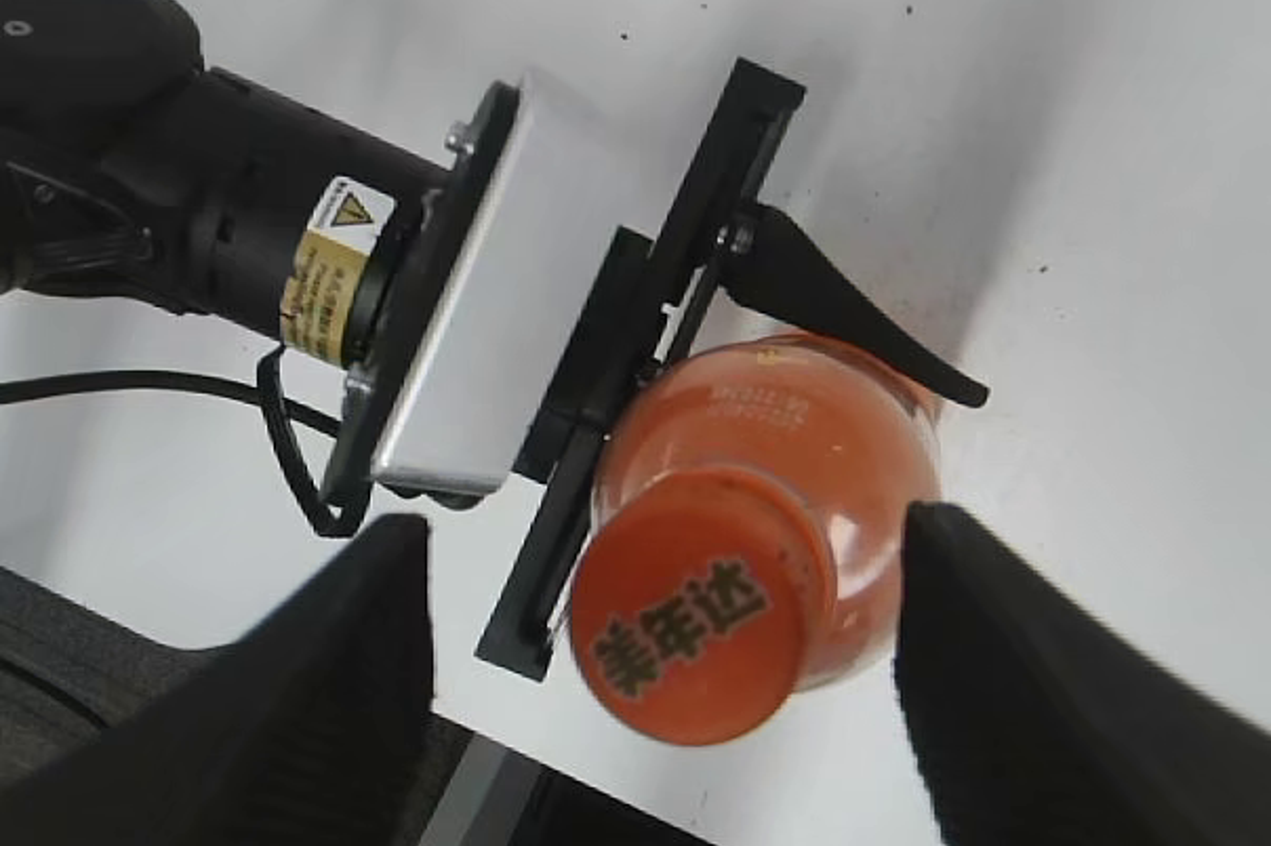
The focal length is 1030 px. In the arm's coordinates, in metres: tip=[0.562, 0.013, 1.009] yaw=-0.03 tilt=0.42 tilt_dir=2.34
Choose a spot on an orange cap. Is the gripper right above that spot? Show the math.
Orange cap: at (703, 596)
Spot straight below the gripper: (668, 588)
Gap right in the picture ≈ 0.005 m
Gap up in the picture ≈ 0.000 m
Picture right, in the arm's axes = (cos(yaw), sin(yaw)) = (cos(-0.03), sin(-0.03)) = (1.000, -0.030)
Picture up, in the arm's axes = (-sin(yaw), cos(yaw)) = (0.030, 1.000)
Move = gap right · picture right + gap up · picture up = 0.005 · (1.000, -0.030) + 0.000 · (0.030, 1.000) = (0.005, 0.000) m
Target = tip + move = (0.562, 0.013) + (0.005, 0.000) = (0.567, 0.013) m
Length of the move = √(0.005² + 0.000²) = 0.005 m
Lined up (within 0.02 m)? 0.005 < 0.02, so yes
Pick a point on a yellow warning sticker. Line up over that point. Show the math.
Yellow warning sticker: at (325, 276)
Spot straight below the gripper: (668, 588)
Gap right in the picture ≈ -0.105 m
Gap up in the picture ≈ 0.030 m
Picture right, in the arm's axes = (cos(yaw), sin(yaw)) = (cos(-0.03), sin(-0.03)) = (1.000, -0.030)
Picture up, in the arm's axes = (-sin(yaw), cos(yaw)) = (0.030, 1.000)
Move = gap right · picture right + gap up · picture up = -0.105 · (1.000, -0.030) + 0.030 · (0.030, 1.000) = (-0.104, 0.033) m
Target = tip + move = (0.562, 0.013) + (-0.104, 0.033) = (0.458, 0.046) m
Length of the move = √((-0.104)² + 0.033²) = 0.109 m
Already lined up (within 0.02 m)? 0.109 ≥ 0.02, so no
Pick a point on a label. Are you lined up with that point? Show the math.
Label: at (352, 213)
Spot straight below the gripper: (668, 588)
Gap right in the picture ≈ -0.099 m
Gap up in the picture ≈ 0.044 m
Picture right, in the arm's axes = (cos(yaw), sin(yaw)) = (cos(-0.03), sin(-0.03)) = (1.000, -0.030)
Picture up, in the arm's axes = (-sin(yaw), cos(yaw)) = (0.030, 1.000)
Move = gap right · picture right + gap up · picture up = -0.099 · (1.000, -0.030) + 0.044 · (0.030, 1.000) = (-0.098, 0.047) m
Target = tip + move = (0.562, 0.013) + (-0.098, 0.047) = (0.464, 0.060) m
Length of the move = √((-0.098)² + 0.047²) = 0.109 m
Lined up (within 0.02 m)? 0.109 ≥ 0.02, so no
